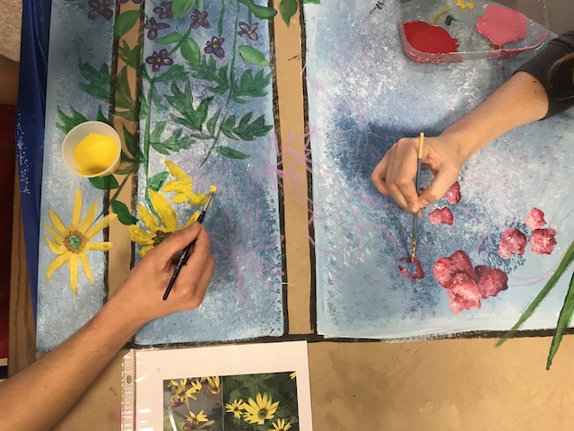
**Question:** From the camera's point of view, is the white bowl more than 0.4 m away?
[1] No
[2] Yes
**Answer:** 2

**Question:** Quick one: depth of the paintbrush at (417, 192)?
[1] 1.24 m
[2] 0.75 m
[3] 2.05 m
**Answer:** 2

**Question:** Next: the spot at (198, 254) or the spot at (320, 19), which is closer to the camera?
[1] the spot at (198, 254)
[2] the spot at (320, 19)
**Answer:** 1

